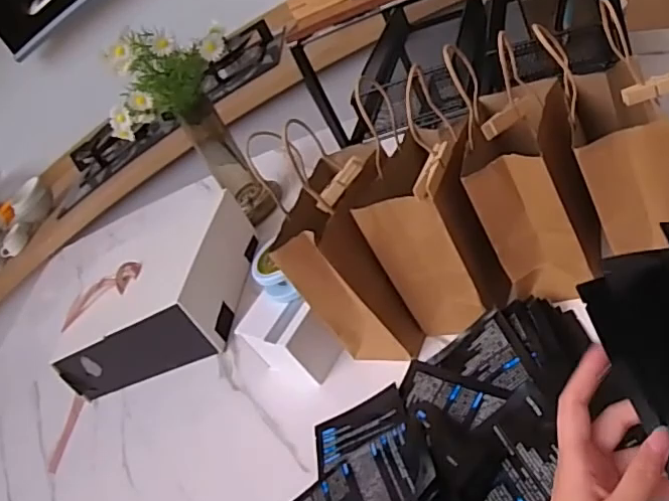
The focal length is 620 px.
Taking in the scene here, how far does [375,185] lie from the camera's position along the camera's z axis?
0.509 metres

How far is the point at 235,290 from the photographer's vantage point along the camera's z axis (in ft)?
2.674

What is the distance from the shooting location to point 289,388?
0.629m

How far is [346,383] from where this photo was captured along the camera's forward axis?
22.86 inches

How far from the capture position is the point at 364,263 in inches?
20.49

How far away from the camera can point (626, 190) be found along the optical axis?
16.53 inches

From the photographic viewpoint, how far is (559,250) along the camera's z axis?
0.488 meters
